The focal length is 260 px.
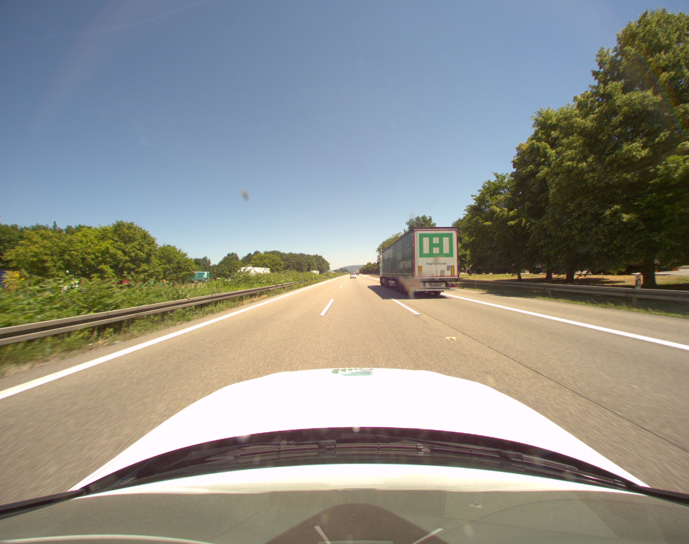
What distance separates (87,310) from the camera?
6207 millimetres

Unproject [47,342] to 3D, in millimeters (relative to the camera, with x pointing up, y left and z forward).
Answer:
(-1437, 6125, 5224)

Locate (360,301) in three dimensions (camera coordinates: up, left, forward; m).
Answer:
(-1.65, -0.60, 14.01)

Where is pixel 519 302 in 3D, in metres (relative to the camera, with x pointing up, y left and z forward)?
(-1.46, -7.74, 11.74)

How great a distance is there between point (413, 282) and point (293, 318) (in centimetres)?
869

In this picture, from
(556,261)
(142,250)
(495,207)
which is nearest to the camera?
(556,261)

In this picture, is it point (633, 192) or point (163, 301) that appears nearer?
point (163, 301)

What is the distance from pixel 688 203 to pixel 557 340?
12513mm

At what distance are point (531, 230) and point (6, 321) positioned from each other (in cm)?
2736

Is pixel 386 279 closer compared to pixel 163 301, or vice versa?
pixel 163 301

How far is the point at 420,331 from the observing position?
6607 mm

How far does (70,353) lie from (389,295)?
1440cm

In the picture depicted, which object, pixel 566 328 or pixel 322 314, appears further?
pixel 322 314

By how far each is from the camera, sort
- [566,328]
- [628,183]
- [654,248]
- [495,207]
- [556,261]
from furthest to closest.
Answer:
[495,207], [556,261], [628,183], [654,248], [566,328]

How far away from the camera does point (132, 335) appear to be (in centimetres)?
670

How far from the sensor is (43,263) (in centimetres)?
2911

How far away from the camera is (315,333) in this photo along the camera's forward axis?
21.5 ft

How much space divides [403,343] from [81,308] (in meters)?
7.97

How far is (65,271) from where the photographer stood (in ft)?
99.2

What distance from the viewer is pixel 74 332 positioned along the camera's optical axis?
6.28 meters

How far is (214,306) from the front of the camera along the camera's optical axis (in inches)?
436

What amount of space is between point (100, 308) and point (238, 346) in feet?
13.0

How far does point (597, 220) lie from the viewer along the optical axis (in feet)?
45.9
